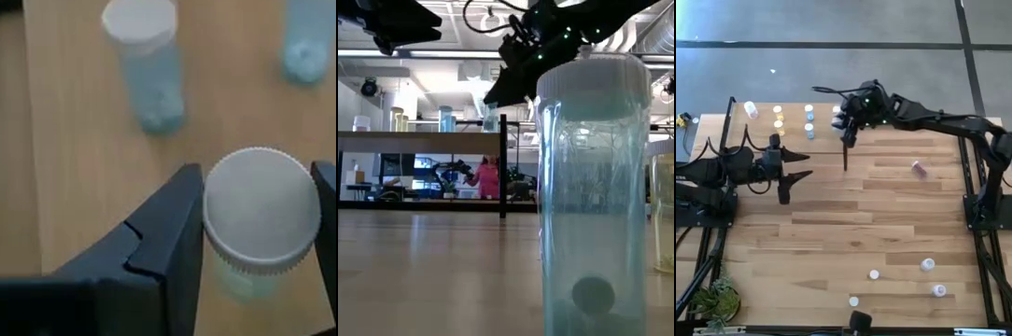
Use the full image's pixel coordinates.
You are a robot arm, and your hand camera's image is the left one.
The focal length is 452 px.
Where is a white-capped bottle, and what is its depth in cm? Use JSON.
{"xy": [260, 211], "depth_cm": 9.5}
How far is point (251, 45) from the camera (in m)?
0.229
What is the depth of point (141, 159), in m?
0.192
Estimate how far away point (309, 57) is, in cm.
20.4
